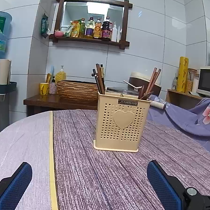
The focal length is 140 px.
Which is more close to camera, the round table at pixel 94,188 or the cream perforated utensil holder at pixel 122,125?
round table
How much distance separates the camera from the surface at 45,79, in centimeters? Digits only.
134.6
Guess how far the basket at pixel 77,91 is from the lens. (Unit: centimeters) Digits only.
97.8
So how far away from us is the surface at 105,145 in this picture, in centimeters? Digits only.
39.3
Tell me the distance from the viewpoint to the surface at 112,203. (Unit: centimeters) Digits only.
20.2
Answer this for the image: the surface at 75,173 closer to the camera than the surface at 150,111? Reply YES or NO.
YES.
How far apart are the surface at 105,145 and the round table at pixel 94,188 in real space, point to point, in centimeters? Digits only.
16.4
